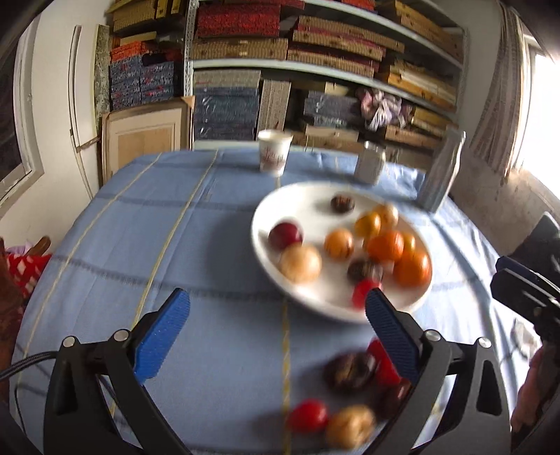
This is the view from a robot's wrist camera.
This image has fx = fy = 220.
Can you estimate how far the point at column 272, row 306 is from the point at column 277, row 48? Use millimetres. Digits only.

1243

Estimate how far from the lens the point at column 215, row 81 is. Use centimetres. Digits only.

98.4

